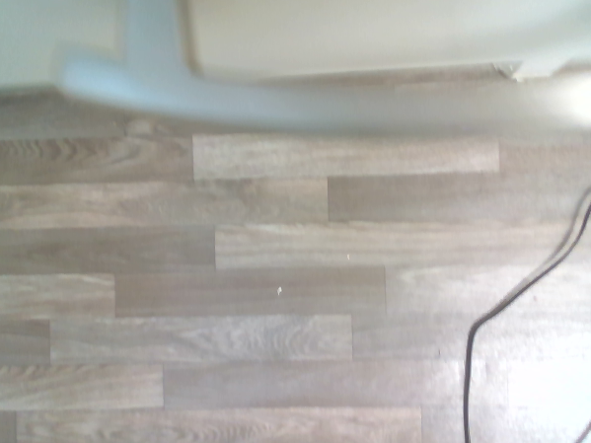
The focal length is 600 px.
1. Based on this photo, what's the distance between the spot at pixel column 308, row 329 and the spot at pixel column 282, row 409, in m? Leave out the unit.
0.121
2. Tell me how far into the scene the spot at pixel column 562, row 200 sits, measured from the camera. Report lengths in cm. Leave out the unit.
83.9
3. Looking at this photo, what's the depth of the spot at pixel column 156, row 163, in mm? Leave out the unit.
874
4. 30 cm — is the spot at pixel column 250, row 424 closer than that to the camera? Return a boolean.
False
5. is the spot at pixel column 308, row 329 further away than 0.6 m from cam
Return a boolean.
True
